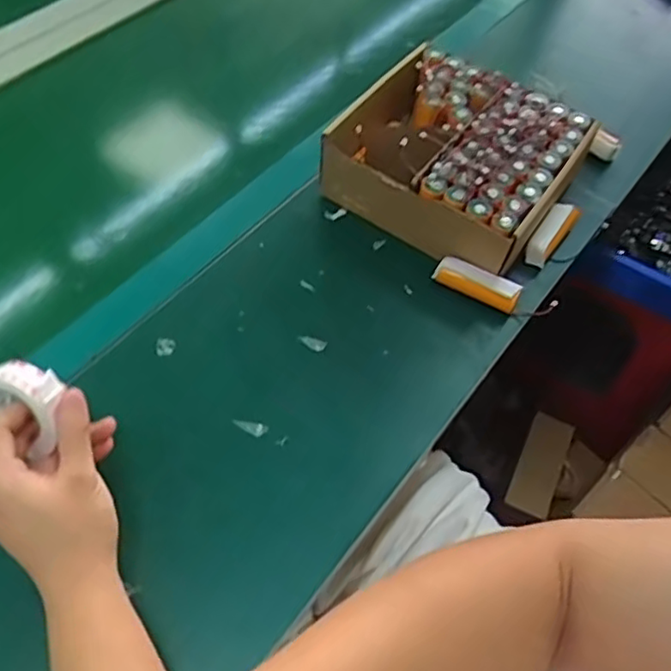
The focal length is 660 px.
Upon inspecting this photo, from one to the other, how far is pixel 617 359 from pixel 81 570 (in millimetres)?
977

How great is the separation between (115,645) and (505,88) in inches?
22.18

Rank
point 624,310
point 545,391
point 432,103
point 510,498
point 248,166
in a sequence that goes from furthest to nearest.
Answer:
point 545,391, point 510,498, point 624,310, point 248,166, point 432,103

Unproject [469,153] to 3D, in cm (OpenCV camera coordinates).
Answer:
(11.8, -16.0, 58.1)

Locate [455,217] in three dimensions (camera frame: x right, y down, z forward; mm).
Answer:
(99, -97, 546)

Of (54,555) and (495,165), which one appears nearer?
(54,555)

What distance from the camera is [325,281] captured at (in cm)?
58.7

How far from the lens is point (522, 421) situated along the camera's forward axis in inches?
51.57

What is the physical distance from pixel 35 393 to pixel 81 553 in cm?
10.2

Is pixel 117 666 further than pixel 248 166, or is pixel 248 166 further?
pixel 248 166

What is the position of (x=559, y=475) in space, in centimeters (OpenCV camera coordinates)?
(40.9, 25.7, 121.2)

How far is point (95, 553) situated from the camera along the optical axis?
0.402 meters

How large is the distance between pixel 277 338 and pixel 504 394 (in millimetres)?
806

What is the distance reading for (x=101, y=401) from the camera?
1.731 ft

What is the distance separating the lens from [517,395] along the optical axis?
1257mm

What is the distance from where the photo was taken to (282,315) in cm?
56.3

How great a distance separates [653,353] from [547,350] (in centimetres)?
18.3

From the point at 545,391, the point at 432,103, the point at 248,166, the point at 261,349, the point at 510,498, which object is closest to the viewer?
the point at 261,349

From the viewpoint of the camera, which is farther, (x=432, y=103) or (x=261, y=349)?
(x=432, y=103)

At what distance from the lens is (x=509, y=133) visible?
1.952 feet

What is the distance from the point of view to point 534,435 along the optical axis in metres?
1.208

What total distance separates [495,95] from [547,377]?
68.8cm

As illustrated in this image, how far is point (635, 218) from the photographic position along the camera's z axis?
0.998 metres
